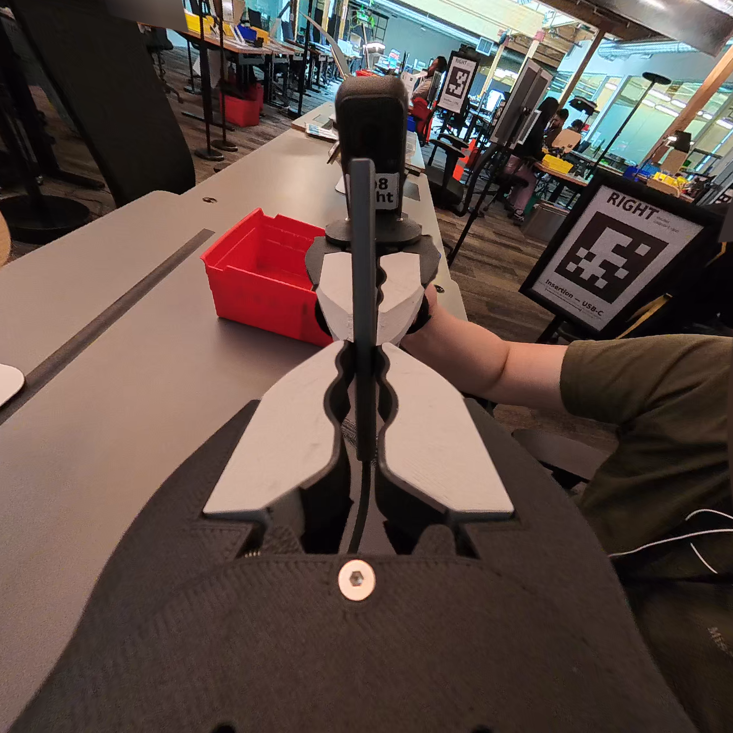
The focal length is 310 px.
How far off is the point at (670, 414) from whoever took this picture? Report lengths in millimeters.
Depth: 333 mm.
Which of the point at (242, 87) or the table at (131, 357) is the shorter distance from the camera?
The table at (131, 357) is nearer the lens.
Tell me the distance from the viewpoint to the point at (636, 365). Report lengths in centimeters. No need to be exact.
I'd say 36 cm.
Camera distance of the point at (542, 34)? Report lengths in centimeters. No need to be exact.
Depth: 490 cm.
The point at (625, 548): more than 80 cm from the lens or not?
no
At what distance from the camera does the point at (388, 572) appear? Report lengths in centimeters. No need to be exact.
Estimated at 5 cm.
